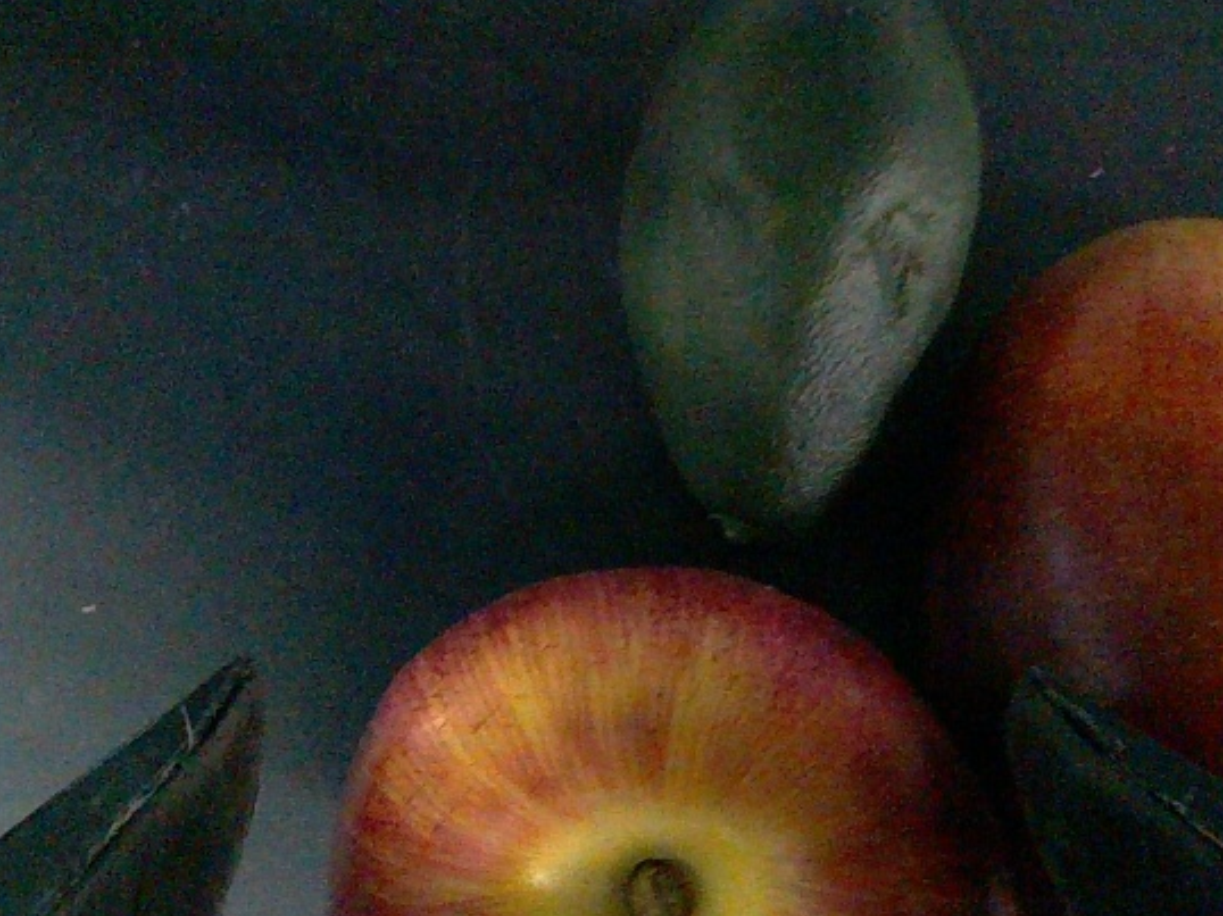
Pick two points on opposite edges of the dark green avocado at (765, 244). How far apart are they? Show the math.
True span ≈ 5.1 cm
Edges: (621, 235), (964, 258)
Span in pixels = √((964 − 621)² + (258 − 235)²) = 344 px
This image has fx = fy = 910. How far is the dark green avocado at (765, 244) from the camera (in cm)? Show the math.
Distance from the camera = focal length × true span ÷ span in pixels = 910 × 5.1 ÷ 344 = 13.5 cm
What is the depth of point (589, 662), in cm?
9.3
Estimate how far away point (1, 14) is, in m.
0.185
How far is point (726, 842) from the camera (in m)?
0.087
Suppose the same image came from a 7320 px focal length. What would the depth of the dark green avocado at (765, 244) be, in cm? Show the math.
Distance from the camera = focal length × true span ÷ span in pixels = 7320 × 5.1 ÷ 344 = 108.5 cm
